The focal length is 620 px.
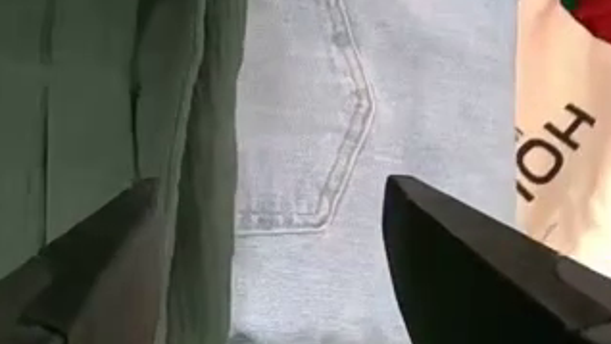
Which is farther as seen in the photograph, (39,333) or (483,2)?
(483,2)

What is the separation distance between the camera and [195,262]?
25.2 cm

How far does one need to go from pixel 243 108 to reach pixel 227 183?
50mm

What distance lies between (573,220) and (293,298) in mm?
206

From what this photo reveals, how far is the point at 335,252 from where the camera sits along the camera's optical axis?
0.309 meters

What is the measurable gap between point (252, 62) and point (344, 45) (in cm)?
5.1

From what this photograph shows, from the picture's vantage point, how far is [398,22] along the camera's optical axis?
0.333m

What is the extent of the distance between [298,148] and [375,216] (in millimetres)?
54

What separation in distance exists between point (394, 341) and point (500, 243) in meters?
0.253

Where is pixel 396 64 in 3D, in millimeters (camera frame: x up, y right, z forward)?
(56, 46, 329)

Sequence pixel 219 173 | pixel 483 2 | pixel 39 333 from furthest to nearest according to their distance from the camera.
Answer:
pixel 483 2 > pixel 219 173 > pixel 39 333

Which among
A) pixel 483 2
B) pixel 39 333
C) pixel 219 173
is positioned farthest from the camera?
pixel 483 2

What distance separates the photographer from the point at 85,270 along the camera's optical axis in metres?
0.070

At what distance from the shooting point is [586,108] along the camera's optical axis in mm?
439

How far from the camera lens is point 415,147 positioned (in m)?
0.330

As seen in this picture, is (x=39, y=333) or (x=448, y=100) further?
(x=448, y=100)

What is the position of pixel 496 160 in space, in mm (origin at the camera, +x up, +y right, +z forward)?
(7, 98, 342)

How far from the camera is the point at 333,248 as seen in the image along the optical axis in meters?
0.309

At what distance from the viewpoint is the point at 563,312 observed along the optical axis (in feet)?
0.222

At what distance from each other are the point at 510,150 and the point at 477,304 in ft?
0.909

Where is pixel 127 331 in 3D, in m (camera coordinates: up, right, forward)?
(-0.020, -0.023, 0.079)

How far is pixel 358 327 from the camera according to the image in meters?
0.313
